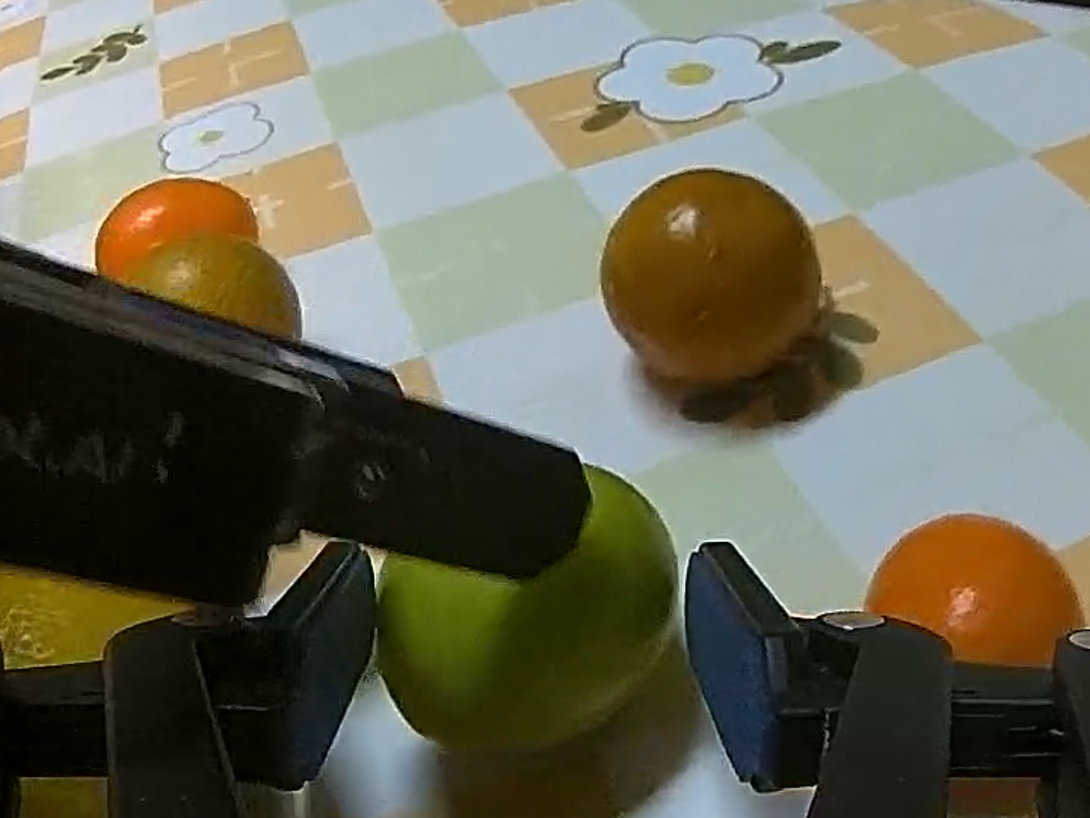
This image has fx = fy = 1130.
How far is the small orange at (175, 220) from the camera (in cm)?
28.8
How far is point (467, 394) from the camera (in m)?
0.248
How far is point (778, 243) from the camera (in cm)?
21.5
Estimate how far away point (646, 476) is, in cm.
22.1
